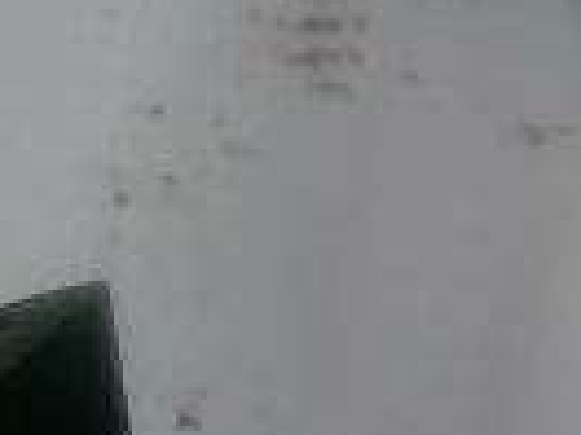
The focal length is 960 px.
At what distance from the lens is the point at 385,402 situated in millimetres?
301

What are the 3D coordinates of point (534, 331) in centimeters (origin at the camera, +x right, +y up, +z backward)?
(7.7, -3.6, -29.2)

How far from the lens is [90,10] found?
346 millimetres

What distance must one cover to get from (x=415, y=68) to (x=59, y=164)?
0.404 feet

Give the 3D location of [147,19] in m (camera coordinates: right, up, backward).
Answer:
(-0.046, 0.066, -0.340)

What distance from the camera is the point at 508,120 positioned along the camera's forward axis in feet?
1.00

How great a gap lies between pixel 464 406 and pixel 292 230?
0.261 feet

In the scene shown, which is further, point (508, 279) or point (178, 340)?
point (178, 340)

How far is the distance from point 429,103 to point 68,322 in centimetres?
23.9

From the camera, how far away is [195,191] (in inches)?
12.86

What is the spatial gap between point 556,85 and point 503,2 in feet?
0.11

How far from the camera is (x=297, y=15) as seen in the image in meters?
0.33

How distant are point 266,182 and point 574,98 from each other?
104 millimetres

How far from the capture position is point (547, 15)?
0.31 m

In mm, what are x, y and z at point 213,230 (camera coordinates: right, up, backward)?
(-24, -5, -323)

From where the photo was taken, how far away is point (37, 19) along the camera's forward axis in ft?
1.15

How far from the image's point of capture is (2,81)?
35.0 cm

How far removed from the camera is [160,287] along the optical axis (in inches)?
12.78

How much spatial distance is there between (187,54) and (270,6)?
0.106 feet
